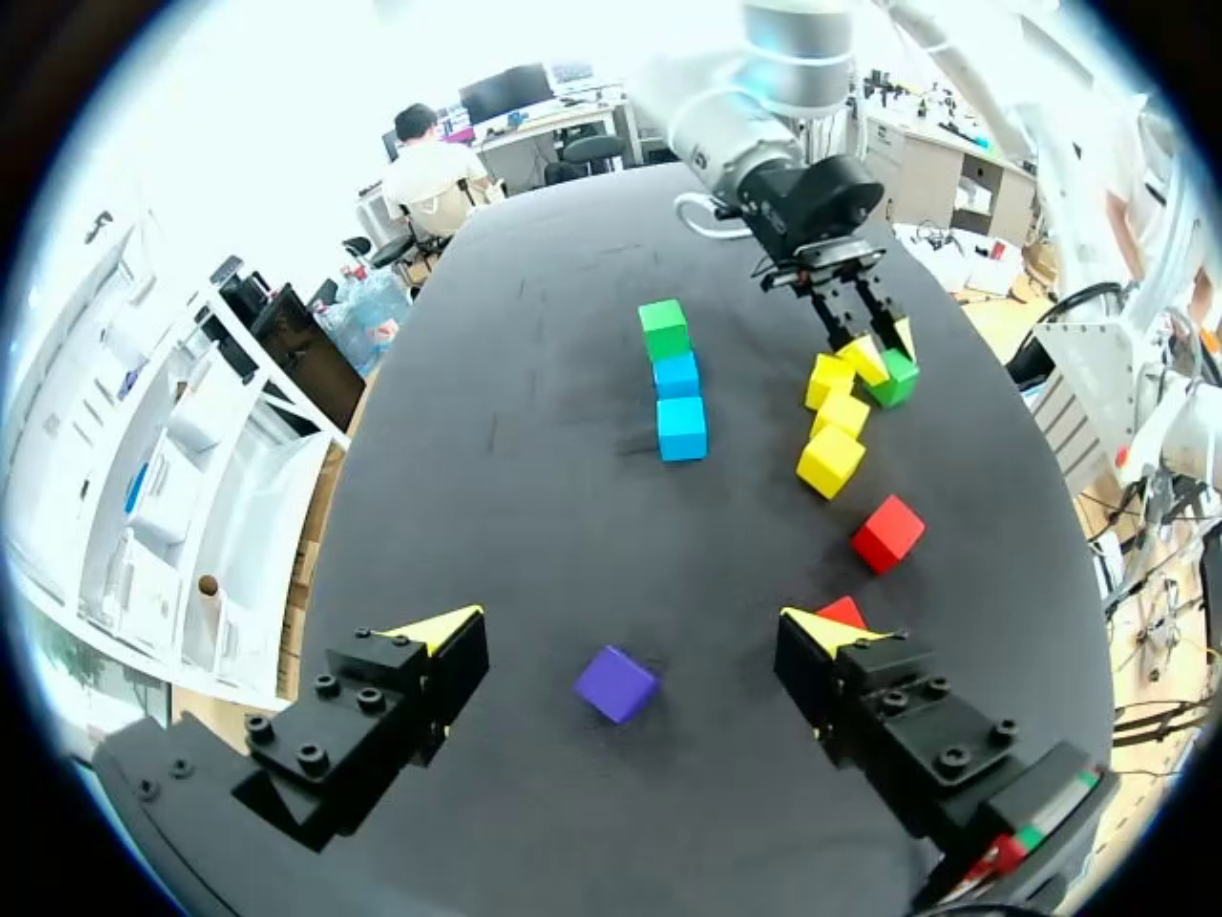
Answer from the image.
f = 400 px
Question: Does the blue cube located at [680, 415] have a width above 1.2 centimetres? True or false?
Answer: true

Question: Looking at the green cube located at [663, 323], would the purple cube located at [613, 682] have to come closer to the camera or go farther from it to end up there?
Answer: farther

Question: right or left: where does the green cube located at [663, 323] have to go to get to the red cube located at [892, 530]?
Answer: right

Question: For the purple cube located at [613, 682], the stationary target, which direction must the yellow cube located at [829, 459] be moved horizontally in the image?
Answer: left

Question: To end up at the blue cube located at [680, 415], should the red cube located at [892, 530] be nudged left or right?
Answer: left

Question: If someone slid the purple cube located at [613, 682] over to the green cube located at [663, 323], would it travel up or down in the frame?
Answer: up

